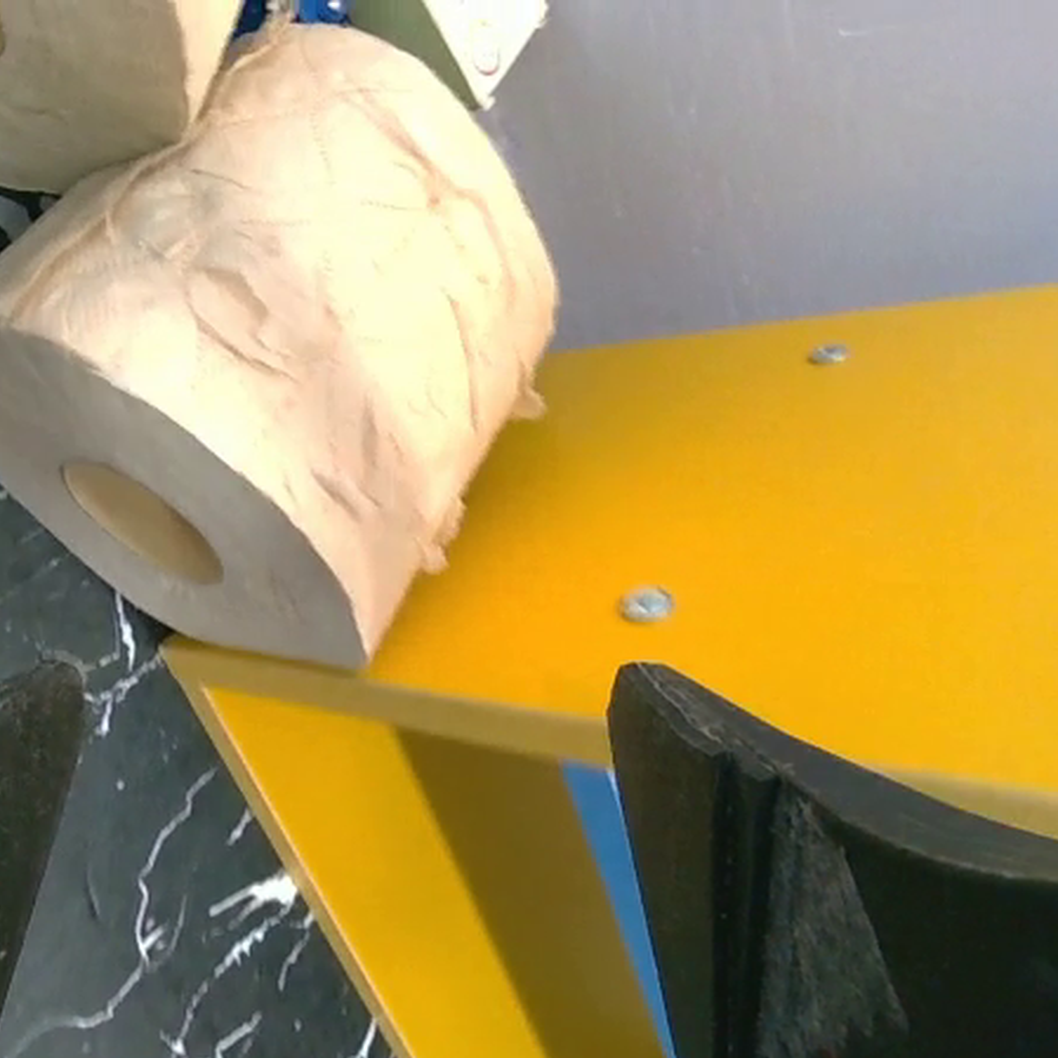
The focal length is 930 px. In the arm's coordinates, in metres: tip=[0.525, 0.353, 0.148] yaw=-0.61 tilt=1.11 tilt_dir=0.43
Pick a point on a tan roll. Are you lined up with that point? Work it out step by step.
Tan roll: at (243, 366)
Where the gripper would land if lowered straight down: (4, 640)
Error right in the image ≈ -0.002 m
Error up in the image ≈ 0.053 m
Image right, in the arm's axes = (cos(yaw), sin(yaw)) = (cos(-0.61), sin(-0.61)) = (0.820, -0.573)
Image up, in the arm's axes = (-sin(yaw), cos(yaw)) = (0.573, 0.820)
Move = error right × image right + error up × image up = -0.002 × (0.820, -0.573) + 0.053 × (0.573, 0.820) = (0.029, 0.045) m
New position = tip + move = (0.525, 0.353) + (0.029, 0.045) = (0.554, 0.398) m
Length of the move = √(0.029² + 0.045²) = 0.054 m
Lined up (within 0.02 m)? 0.054 ≥ 0.02, so no
